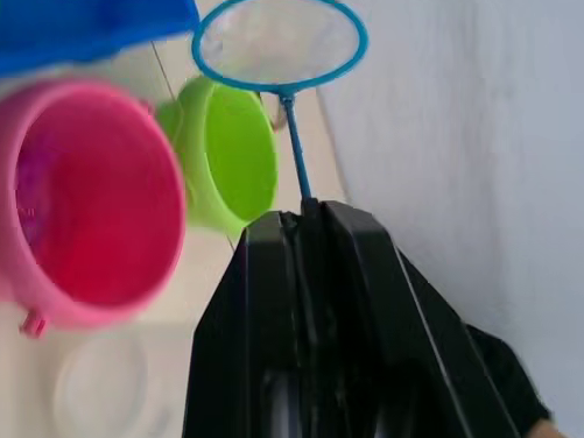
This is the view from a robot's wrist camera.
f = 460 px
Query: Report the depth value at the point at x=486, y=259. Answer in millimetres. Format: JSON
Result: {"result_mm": 888}
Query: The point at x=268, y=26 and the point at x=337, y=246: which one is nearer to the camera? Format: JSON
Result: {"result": "point at x=337, y=246"}
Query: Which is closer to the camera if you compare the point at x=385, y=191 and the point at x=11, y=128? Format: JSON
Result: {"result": "point at x=11, y=128"}
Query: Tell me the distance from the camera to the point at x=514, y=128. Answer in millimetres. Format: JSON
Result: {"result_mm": 732}
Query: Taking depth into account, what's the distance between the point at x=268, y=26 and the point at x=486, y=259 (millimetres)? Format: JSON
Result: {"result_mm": 804}
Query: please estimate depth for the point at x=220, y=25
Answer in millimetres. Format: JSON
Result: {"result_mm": 199}
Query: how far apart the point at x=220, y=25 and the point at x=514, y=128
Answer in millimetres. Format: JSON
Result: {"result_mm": 657}
